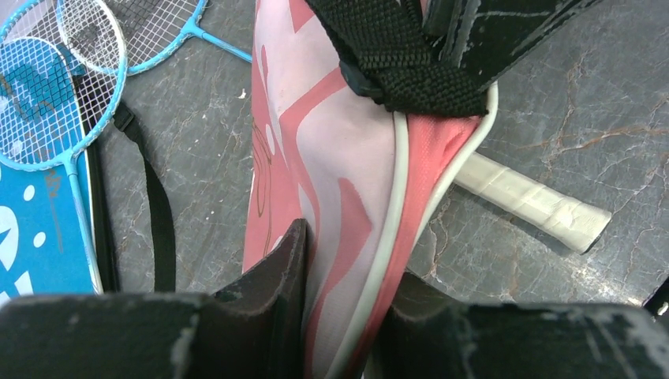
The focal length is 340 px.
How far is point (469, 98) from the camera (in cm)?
7.3
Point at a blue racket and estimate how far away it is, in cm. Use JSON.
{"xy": [61, 35], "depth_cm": 40.4}
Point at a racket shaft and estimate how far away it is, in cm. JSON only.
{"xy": [574, 221], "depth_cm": 20.8}
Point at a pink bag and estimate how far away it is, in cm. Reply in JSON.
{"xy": [356, 163], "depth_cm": 8.2}
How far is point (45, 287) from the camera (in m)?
0.332
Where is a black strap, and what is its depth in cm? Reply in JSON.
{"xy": [126, 122], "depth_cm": 35.6}
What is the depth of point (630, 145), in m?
0.234
